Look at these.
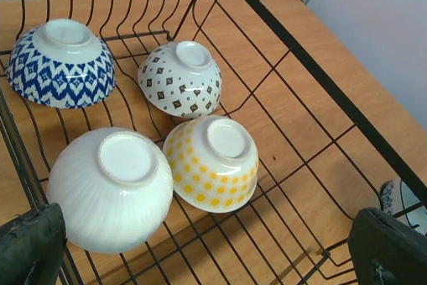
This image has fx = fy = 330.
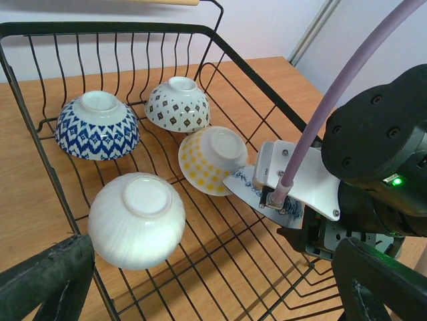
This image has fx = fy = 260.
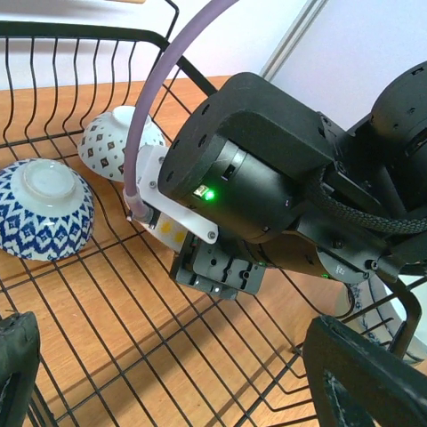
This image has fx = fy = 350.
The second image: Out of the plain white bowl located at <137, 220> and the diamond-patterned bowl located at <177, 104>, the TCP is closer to the plain white bowl.
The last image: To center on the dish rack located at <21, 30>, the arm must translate left.
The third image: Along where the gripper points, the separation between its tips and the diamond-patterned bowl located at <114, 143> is 32 centimetres.
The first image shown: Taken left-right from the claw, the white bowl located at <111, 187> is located 8 centimetres left.
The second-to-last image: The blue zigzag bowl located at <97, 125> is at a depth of 33 centimetres.
